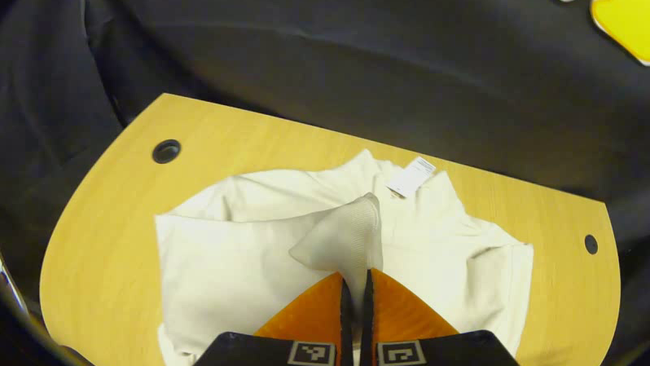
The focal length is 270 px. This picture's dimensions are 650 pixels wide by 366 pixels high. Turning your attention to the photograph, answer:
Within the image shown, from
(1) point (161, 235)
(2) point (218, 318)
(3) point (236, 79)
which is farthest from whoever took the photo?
(3) point (236, 79)

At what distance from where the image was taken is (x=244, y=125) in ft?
1.513

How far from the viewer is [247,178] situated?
1.247 feet

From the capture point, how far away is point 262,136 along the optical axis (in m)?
0.445

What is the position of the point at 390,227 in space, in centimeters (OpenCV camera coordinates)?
(8.6, 6.9, 33.5)

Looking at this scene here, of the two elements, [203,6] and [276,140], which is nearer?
[203,6]

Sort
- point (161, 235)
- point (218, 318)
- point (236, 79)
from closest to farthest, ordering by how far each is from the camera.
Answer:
point (218, 318) < point (161, 235) < point (236, 79)

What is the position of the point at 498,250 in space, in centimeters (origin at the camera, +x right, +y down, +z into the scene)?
(24.1, 11.7, 30.2)

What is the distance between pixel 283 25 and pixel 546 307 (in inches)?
23.61

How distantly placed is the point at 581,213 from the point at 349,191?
1.721 feet

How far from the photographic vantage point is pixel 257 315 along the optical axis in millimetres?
236

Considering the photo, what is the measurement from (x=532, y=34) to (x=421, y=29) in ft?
0.431

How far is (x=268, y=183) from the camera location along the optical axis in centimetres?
38.0

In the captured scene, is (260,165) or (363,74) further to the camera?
(260,165)

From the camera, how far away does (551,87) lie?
0.692 feet

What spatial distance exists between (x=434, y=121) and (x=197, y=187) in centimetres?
37.3

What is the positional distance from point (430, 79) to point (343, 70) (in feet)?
0.377

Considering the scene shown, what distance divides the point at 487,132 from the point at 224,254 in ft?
1.306

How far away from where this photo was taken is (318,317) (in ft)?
0.321

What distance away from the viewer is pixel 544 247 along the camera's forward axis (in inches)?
12.63

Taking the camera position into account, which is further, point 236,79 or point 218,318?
point 236,79

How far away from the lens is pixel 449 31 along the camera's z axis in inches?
8.55

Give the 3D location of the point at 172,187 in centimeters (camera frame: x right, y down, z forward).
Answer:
(-24.9, 1.2, 37.2)
